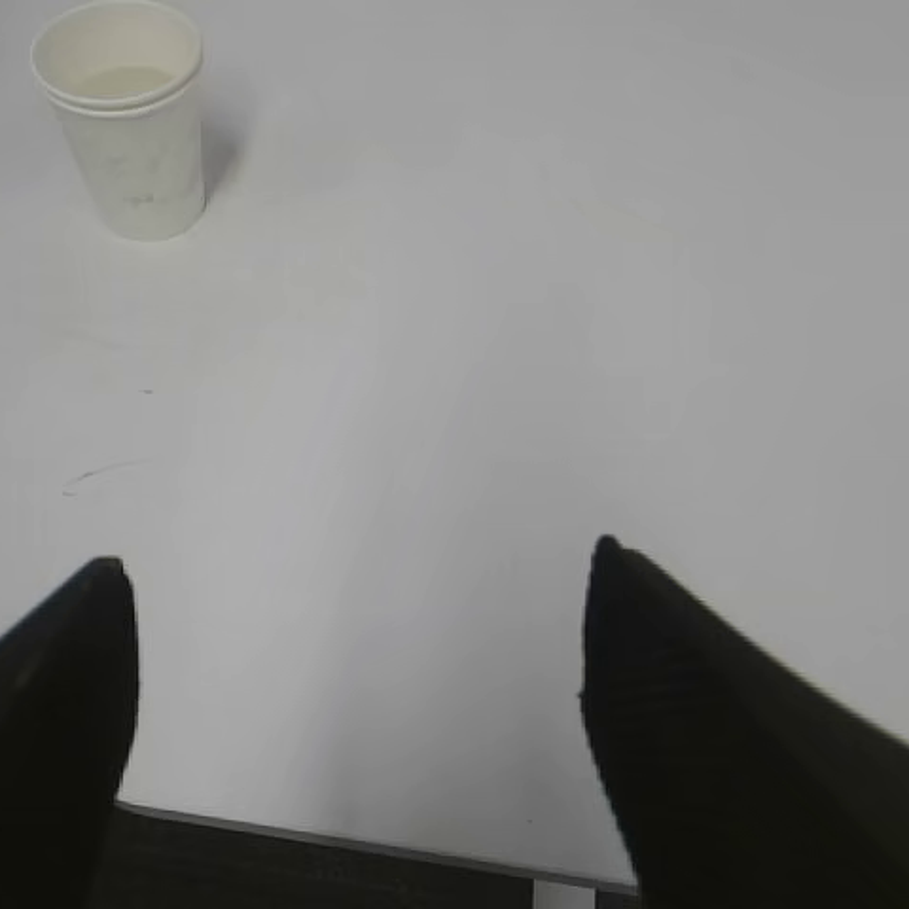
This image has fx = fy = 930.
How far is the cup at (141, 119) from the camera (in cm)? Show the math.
True size ≈ 5.9 cm
Endpoints: (62, 121), (200, 119)
Size in pixels = √((200 − 62)² + (121 − 119)²) = 138 px
Depth = focal length × true size ÷ size in pixels = 930 × 5.9 ÷ 138 = 39.8 cm
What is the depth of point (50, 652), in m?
0.090
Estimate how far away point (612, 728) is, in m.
0.109
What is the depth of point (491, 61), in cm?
54.2
